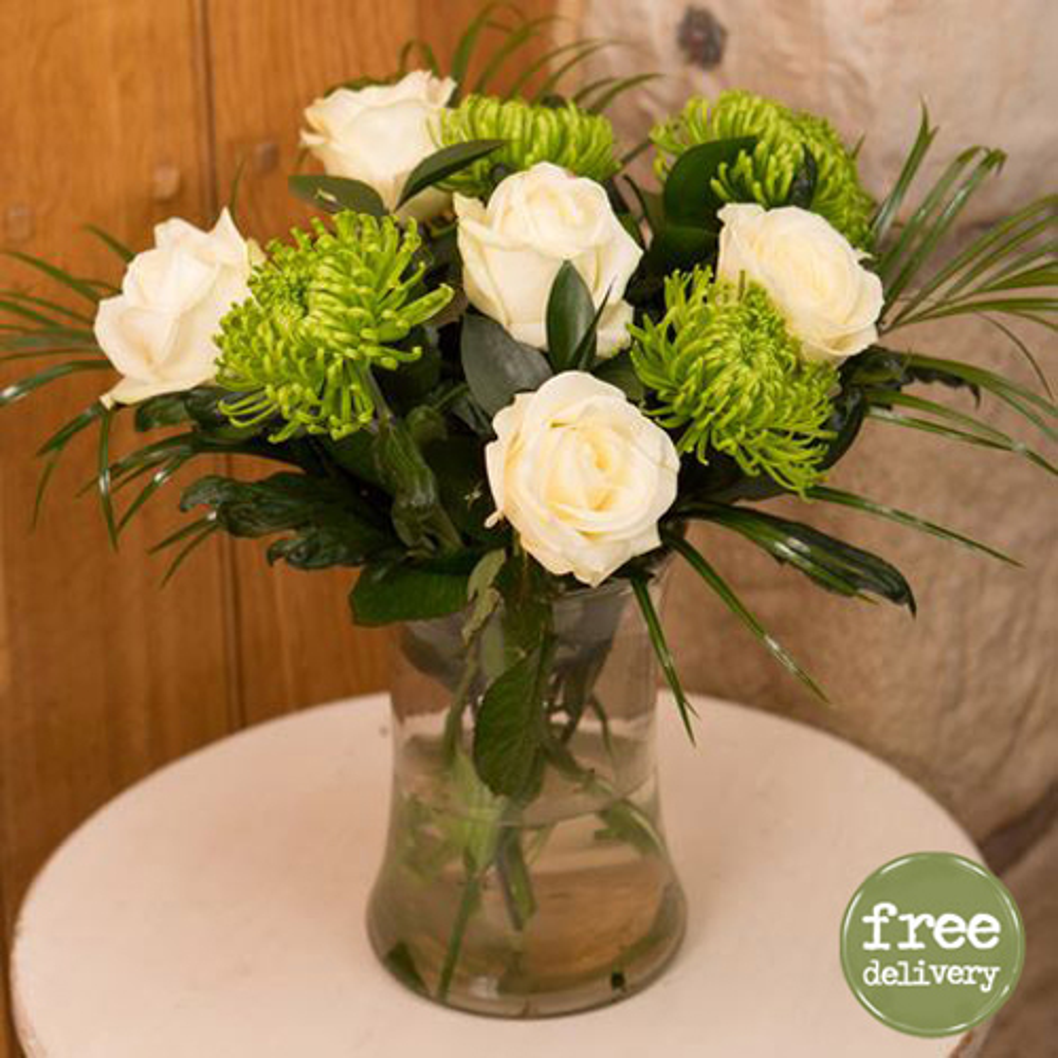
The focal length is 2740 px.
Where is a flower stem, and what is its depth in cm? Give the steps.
Position in the image: (458, 932)
Endpoints: (441, 1001), (475, 872)
Size in pixels = sqrt((475 - 441)^2 + (1001 - 872)^2) = 133 px
Actual size: about 6.3 cm
Distance = focal length * actual size / size in pixels = 2740 * 6.3 / 133 = 129.8 cm
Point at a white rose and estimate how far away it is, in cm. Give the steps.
Position in the image: (580, 475)
Endpoints: (540, 388), (621, 563)
Size in pixels = sqrt((621 - 540)^2 + (563 - 388)^2) = 193 px
Actual size: about 7.9 cm
Distance = focal length * actual size / size in pixels = 2740 * 7.9 / 193 = 112.2 cm
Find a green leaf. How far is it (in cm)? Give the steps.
Position in the image: (815, 555)
Endpoints: (692, 511), (913, 597)
Size in pixels = sqrt((913 - 692)^2 + (597 - 511)^2) = 237 px
Actual size: about 10.4 cm
Distance = focal length * actual size / size in pixels = 2740 * 10.4 / 237 = 120.2 cm
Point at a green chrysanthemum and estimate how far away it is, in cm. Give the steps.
Position in the image: (324, 324)
Endpoints: (242, 424), (413, 223)
Size in pixels = sqrt((413 - 242)^2 + (424 - 223)^2) = 264 px
Actual size: about 10.7 cm
Distance = focal length * actual size / size in pixels = 2740 * 10.7 / 264 = 111.1 cm
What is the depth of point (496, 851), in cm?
128.4
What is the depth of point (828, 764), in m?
1.533
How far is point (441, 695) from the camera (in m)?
1.283
